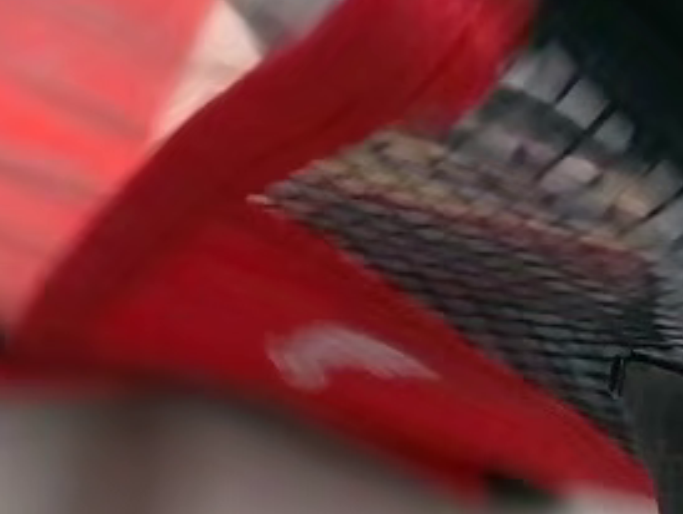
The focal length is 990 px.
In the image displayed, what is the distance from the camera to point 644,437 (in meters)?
0.109

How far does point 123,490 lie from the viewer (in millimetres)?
160

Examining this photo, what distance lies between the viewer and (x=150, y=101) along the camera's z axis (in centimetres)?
20.9

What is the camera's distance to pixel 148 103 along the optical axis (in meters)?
0.209

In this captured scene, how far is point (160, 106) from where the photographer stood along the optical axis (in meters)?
0.210
